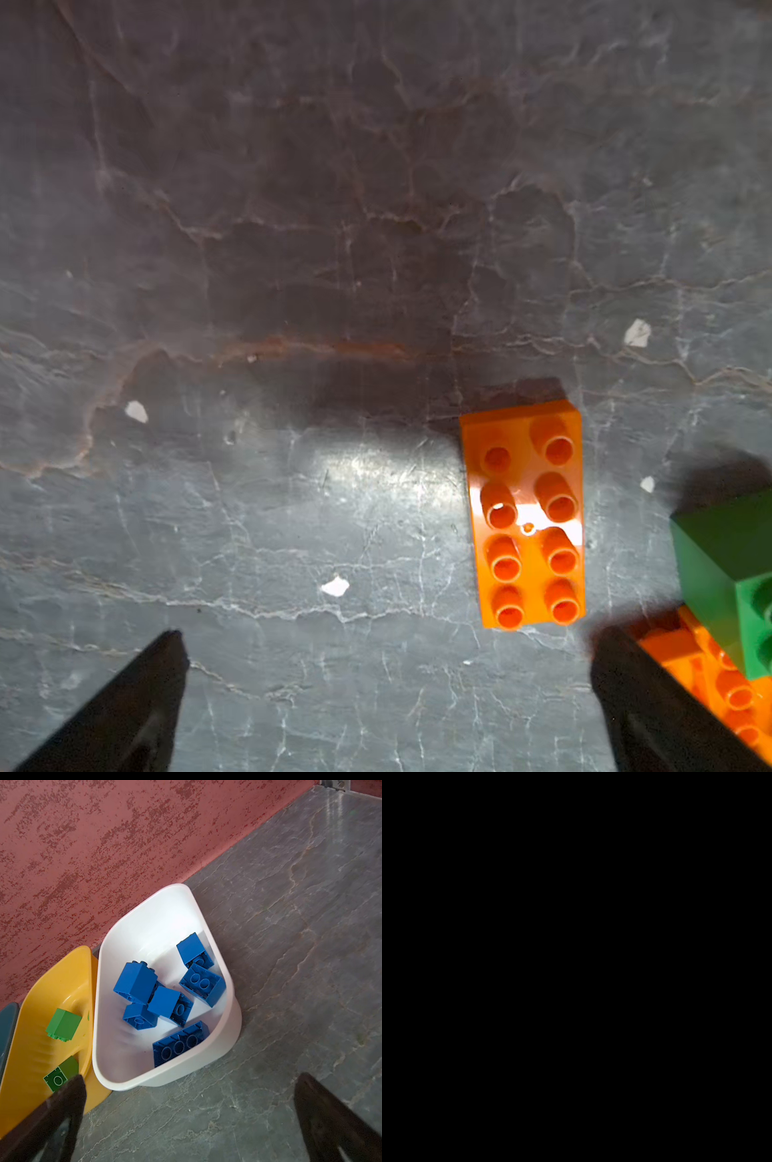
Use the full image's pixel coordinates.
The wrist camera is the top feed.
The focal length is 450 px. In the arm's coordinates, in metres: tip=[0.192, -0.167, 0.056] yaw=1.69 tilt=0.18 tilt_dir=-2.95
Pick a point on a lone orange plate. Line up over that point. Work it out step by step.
Lone orange plate: pixel (526, 513)
Spot straight below the gripper: (387, 523)
Offset right in the picture: about 0.040 m
Offset up in the picture: about 0.009 m
Picture right, in the arm's axes = (cos(yaw), sin(yaw)) = (cos(1.69), sin(1.69)) = (-0.119, 0.993)
Picture up, in the arm's axes = (-sin(yaw), cos(yaw)) = (-0.993, -0.119)
Move = offset right * picture right + offset up * picture up = 0.040 * (-0.119, 0.993) + 0.009 * (-0.993, -0.119) = (-0.014, 0.039) m
Goal = tip + move = (0.192, -0.167) + (-0.014, 0.039) = (0.178, -0.128) m
Distance to move = sqrt((-0.014)^2 + 0.039^2) = 0.041 m
Already lined up (within 0.02 m)? 0.041 >= 0.02, so no
